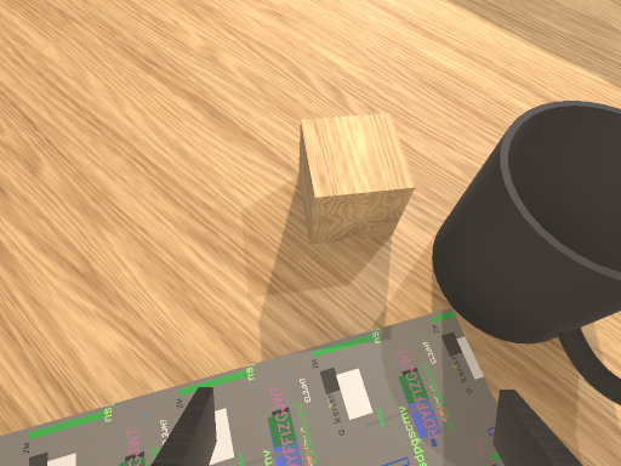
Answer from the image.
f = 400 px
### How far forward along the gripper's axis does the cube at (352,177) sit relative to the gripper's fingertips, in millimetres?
91

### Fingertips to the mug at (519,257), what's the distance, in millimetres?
87

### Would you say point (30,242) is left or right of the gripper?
left

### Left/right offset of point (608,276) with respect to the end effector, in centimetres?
8.4 to the right

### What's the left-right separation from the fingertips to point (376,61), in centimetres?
3.3 to the right

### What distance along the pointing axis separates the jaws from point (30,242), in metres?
0.108

